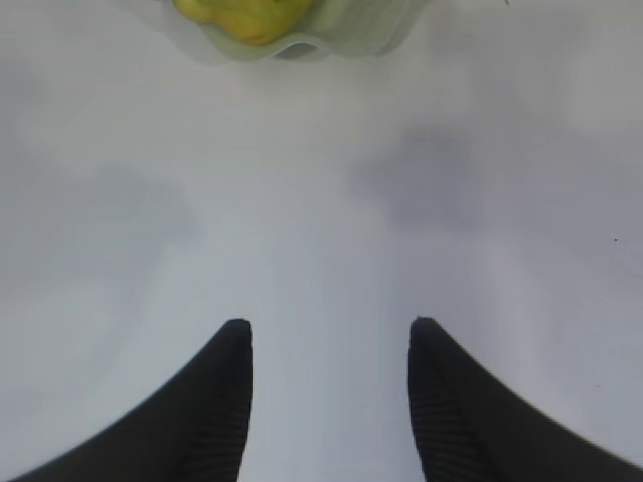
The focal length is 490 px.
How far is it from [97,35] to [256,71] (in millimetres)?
108

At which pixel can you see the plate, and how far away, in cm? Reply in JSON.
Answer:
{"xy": [352, 35], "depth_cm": 33.9}

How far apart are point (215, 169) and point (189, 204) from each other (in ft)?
0.093

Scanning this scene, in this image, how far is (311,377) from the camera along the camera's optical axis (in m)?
0.308

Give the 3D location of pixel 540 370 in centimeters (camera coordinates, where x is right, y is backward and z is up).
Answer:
(13.7, -31.4, -9.2)

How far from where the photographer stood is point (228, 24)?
277 mm

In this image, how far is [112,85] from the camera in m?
0.330

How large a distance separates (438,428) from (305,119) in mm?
262

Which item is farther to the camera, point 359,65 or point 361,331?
point 359,65

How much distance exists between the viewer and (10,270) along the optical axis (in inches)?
12.23

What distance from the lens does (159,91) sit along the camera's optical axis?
330mm

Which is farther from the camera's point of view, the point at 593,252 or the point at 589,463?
the point at 593,252

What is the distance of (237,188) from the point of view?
1.060 feet

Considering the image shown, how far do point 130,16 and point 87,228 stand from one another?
0.146 metres

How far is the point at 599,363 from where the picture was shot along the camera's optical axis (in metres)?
0.316

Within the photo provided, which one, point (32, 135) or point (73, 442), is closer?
point (73, 442)

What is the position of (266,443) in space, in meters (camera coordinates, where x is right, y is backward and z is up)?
(-0.033, -0.302, -0.133)

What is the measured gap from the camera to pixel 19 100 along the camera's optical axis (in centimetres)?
32.6
